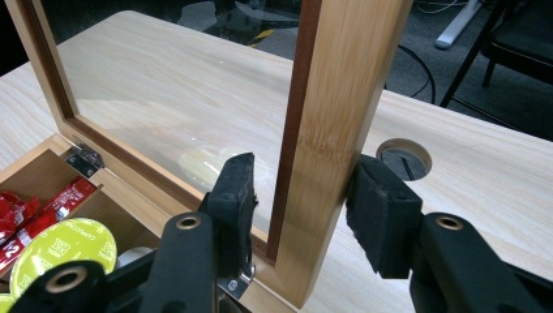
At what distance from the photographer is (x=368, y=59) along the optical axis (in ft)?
0.211

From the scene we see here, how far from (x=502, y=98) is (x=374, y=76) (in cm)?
147.0

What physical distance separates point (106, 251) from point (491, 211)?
284 millimetres

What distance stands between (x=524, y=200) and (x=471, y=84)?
1.262 metres

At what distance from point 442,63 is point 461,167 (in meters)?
1.331

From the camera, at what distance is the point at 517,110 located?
3.737 feet

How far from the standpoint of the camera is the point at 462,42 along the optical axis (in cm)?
142.4

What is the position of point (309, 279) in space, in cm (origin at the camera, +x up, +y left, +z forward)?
(-4.5, -1.2, 10.4)

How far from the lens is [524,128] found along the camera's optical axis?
3.562ft

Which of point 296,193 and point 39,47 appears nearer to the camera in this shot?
point 296,193

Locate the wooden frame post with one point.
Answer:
(339, 118)

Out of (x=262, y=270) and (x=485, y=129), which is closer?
(x=262, y=270)

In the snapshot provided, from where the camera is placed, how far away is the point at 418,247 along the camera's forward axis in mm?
70

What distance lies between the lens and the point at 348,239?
229mm

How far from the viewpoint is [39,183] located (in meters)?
0.219

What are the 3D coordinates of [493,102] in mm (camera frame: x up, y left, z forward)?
(225, -908, 1173)

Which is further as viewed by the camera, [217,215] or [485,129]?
[485,129]

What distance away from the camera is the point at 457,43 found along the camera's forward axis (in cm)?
142.3
